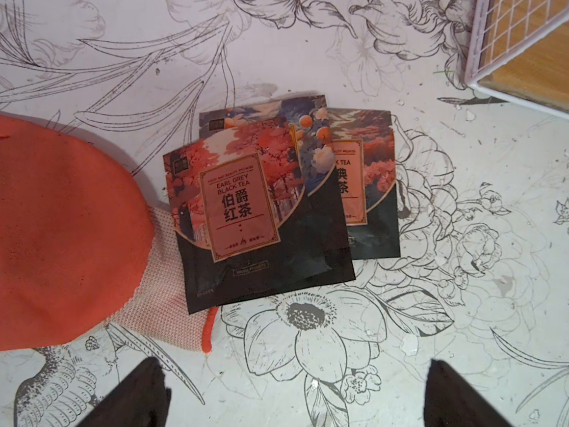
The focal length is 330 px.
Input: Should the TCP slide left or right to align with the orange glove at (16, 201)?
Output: left
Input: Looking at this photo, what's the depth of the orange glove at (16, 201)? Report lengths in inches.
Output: 7.0 inches
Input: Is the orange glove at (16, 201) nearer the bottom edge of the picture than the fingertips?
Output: no
